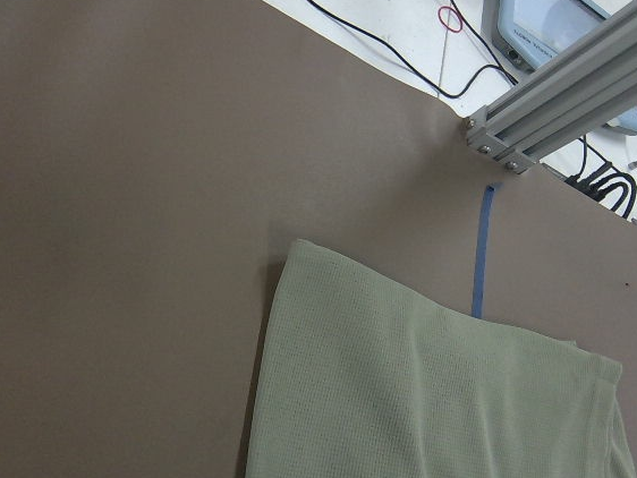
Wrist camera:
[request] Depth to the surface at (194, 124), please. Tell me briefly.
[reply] The surface at (194, 124) sits about 35.1 cm away.
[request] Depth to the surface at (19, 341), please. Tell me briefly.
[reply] The surface at (19, 341) sits about 25.9 cm away.
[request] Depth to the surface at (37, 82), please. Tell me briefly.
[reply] The surface at (37, 82) sits about 30.9 cm away.
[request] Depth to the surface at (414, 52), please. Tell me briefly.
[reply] The surface at (414, 52) sits about 66.1 cm away.
